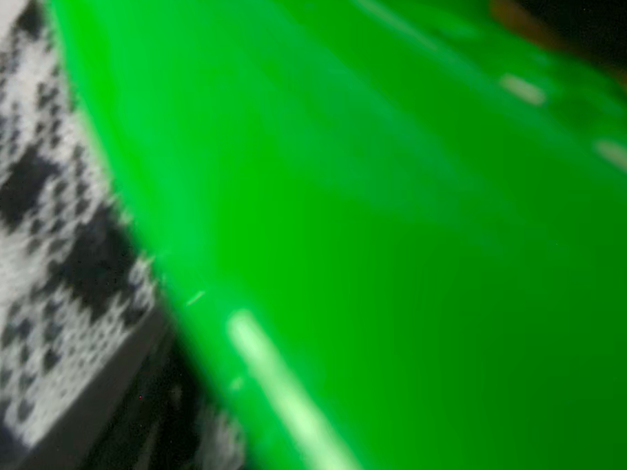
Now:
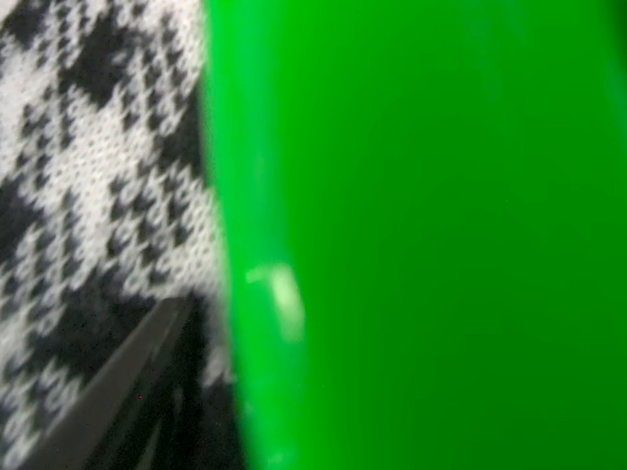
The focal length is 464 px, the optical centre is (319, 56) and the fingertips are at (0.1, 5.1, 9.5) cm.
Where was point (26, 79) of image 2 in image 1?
[38, 63]
